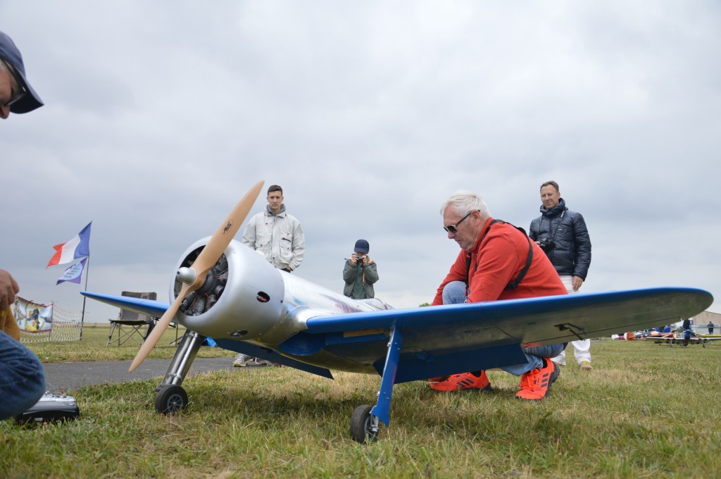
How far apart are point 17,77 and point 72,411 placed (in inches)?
93.1

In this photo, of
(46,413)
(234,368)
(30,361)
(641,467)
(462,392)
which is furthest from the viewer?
(234,368)

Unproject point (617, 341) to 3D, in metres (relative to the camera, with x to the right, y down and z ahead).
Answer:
(15.19, 6.02, 27.92)

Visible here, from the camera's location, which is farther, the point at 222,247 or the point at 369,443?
the point at 222,247

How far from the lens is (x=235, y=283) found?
3123 mm

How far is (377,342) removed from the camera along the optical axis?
3475mm

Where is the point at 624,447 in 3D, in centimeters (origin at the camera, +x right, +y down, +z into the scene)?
(156, 122, 278)

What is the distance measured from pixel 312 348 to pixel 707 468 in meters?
2.45

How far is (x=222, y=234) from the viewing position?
3.26 metres

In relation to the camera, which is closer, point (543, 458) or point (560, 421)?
point (543, 458)

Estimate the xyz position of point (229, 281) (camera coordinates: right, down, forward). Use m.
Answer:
(-0.87, 0.28, 3.13)

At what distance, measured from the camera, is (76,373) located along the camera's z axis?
6426 millimetres

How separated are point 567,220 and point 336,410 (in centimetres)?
513

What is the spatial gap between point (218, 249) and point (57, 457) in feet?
4.79

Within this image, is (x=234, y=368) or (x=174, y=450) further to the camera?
(x=234, y=368)

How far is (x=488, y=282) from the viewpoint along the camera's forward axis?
3684 millimetres

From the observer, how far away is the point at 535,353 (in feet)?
15.2

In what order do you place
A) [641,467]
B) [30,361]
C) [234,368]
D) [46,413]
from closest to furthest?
[30,361], [641,467], [46,413], [234,368]

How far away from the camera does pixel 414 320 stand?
3037 millimetres

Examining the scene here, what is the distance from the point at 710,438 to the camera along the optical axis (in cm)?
297

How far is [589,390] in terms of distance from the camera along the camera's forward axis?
522cm

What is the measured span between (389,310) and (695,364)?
30.1 feet

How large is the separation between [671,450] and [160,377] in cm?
550
